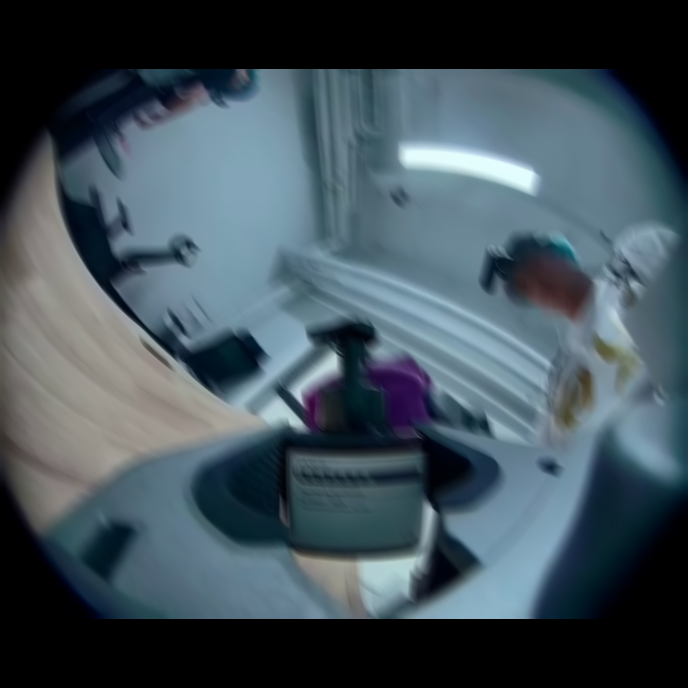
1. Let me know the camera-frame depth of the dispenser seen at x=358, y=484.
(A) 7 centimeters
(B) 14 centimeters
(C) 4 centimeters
A
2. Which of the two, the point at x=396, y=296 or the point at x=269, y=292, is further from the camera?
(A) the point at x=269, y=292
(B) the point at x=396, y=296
A
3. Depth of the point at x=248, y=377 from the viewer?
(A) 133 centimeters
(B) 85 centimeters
A
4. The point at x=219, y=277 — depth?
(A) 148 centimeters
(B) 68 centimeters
A
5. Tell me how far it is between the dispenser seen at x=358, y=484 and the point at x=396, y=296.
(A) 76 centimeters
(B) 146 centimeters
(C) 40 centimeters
B
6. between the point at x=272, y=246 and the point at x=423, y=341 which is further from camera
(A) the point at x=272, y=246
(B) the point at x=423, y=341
A
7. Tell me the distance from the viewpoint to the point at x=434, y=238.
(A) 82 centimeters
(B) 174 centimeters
B
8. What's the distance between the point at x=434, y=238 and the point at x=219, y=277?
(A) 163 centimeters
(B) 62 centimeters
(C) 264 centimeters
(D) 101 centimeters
C
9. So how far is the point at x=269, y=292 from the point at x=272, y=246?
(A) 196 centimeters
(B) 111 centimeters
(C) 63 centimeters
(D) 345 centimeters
C
